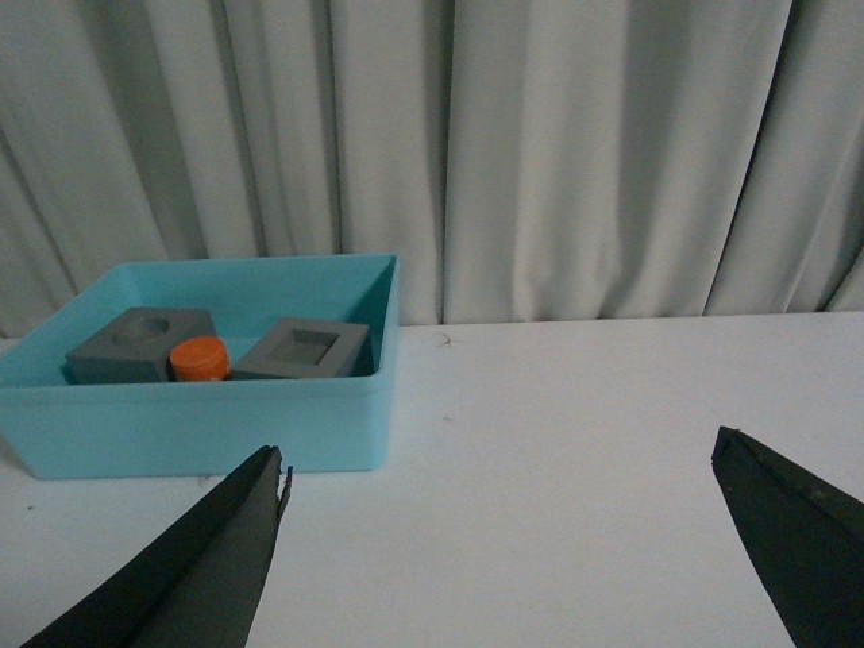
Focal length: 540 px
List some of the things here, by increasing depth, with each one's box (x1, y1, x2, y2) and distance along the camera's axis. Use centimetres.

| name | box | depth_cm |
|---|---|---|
| orange cylinder | [170, 336, 230, 382] | 46.1 |
| gray block | [66, 308, 215, 383] | 47.2 |
| gray block | [232, 317, 369, 379] | 48.2 |
| gray curtain | [0, 0, 864, 336] | 54.6 |

